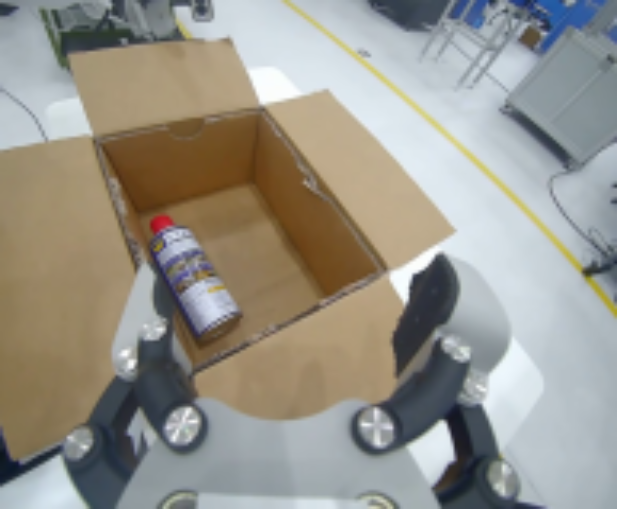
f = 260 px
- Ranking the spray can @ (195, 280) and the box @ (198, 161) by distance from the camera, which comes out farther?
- The farther one is the box.
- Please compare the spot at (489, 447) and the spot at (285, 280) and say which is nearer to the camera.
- That would be the spot at (489, 447).
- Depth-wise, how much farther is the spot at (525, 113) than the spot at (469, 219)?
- The spot at (525, 113) is 94.5 cm farther back.
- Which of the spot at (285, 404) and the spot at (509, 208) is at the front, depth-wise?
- The nearer one is the spot at (285, 404).
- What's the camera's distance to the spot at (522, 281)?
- The camera is 152.3 cm from the spot at (522, 281).
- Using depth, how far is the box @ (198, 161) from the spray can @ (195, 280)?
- Around 19.9 cm, point to point.
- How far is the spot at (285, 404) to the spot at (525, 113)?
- Looks like 368.6 cm.
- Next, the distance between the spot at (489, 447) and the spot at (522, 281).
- Roughly 190.1 cm.
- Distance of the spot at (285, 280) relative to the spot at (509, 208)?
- Roughly 210.7 cm in a straight line.
